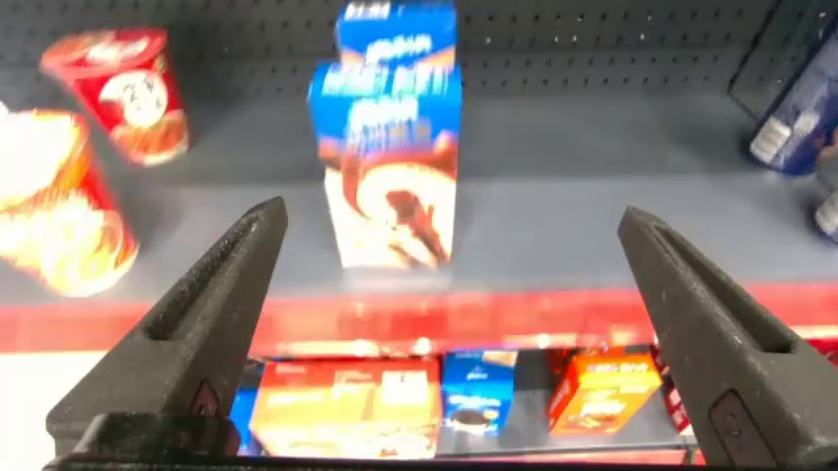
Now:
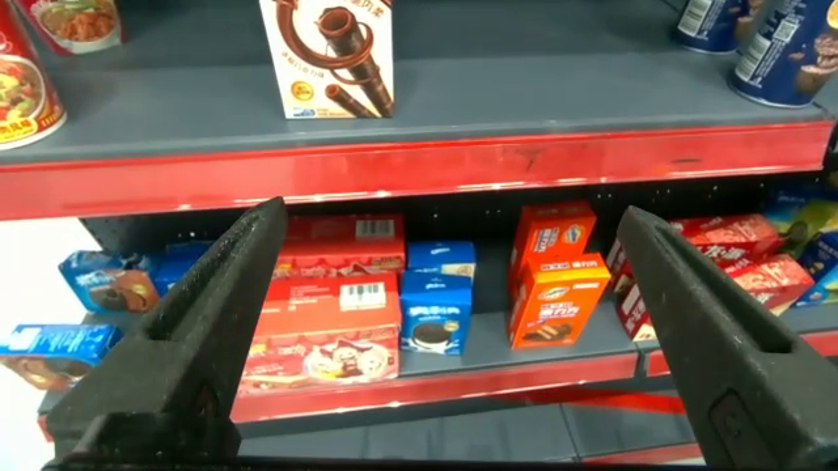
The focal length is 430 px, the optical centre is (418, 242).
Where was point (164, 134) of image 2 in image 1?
hidden
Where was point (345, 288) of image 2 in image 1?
[387, 375]
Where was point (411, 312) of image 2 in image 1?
[451, 400]
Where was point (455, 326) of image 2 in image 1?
[494, 414]
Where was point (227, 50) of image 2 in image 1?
[286, 163]
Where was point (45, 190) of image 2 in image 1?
[117, 334]
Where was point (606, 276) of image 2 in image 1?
[656, 379]
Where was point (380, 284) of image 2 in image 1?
[422, 372]
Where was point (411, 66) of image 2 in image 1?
[470, 193]
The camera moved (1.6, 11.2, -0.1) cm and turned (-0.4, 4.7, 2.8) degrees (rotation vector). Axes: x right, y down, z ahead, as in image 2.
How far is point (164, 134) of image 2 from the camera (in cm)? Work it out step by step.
Match in image 1: hidden, so can't triangulate
Estimated depth ≈ 31.5 cm
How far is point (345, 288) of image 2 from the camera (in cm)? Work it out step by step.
Match in image 1: (387, 375)
Lens distortion: small
With the camera's turn undone = (387, 375) rotated by (0.4, -4.7, -2.8) degrees = (358, 375)
Shift in y = 375 − 288 = 87 px
Pixels from centre = 375 − 242 = 133 px
Depth = (focal length × move down − pixels from centre × move ahead) / shift = (430 × 11.2 − 133 × (-0.1)) / 87 = (4816 − (-13.3)) / 87 = 4829.3 / 87 = 55.5 cm
